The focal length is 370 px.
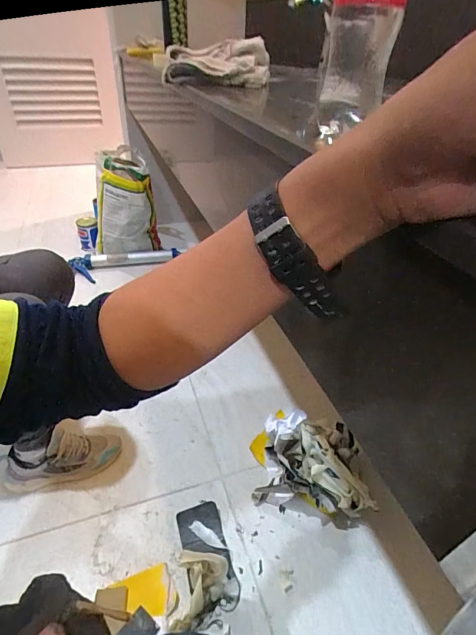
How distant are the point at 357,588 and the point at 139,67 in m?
2.253

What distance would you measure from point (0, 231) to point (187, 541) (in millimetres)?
1829

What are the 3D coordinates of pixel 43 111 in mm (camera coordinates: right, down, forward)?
(-1241, -1316, 2359)

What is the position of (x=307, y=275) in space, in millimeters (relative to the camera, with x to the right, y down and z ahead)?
(40, -24, 214)

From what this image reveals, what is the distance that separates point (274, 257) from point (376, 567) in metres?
0.843

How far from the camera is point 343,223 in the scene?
19.8 centimetres

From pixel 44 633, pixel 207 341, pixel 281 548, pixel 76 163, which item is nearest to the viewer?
pixel 207 341

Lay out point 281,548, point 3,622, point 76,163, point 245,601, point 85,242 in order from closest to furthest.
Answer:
point 3,622 → point 245,601 → point 281,548 → point 85,242 → point 76,163

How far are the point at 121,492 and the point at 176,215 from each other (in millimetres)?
1471

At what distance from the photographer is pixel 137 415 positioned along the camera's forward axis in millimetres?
1041

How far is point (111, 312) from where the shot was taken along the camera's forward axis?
27.0 centimetres

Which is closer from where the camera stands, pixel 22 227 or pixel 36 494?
pixel 36 494

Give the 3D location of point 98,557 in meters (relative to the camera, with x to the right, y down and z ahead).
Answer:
(-0.293, 0.505, 0.776)

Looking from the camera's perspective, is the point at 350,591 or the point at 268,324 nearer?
the point at 350,591

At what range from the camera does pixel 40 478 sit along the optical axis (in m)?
0.877

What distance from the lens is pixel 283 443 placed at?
0.893 meters

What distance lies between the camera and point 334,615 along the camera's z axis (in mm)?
706

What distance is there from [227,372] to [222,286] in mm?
966

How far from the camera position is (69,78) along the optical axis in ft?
7.355

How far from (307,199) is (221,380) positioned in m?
0.996

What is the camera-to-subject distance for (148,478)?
0.915 meters

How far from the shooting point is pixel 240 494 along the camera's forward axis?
0.887 meters

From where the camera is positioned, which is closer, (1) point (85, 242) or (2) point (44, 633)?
(2) point (44, 633)
